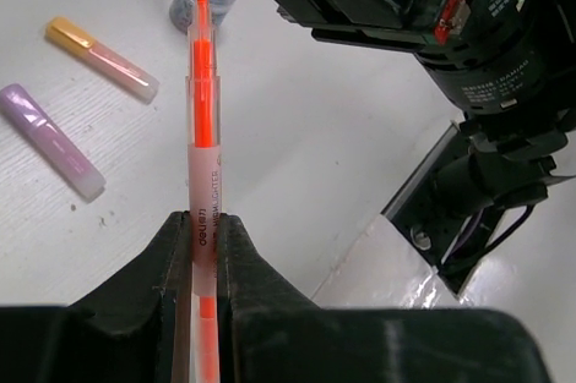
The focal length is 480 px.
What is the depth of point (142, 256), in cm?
10.6
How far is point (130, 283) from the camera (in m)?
0.091
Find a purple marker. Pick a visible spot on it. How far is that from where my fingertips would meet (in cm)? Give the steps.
Where the fingertips would meet: at (208, 223), depth ≈ 14.9 cm
Purple marker: at (16, 102), depth ≈ 40.5 cm
Forward = object depth − fingertip depth = 40.5 − 14.9 = 25.6 cm
Right of the fingertips ≈ -17.3 cm
Down from the fingertips ≈ -7.5 cm
Distance = √(forward² + right² + down²) = √(25.6² + (-17.3)² + (-7.5)²) = 31.8 cm
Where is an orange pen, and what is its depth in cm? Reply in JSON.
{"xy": [201, 81], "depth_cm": 13.2}
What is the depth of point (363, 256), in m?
0.501
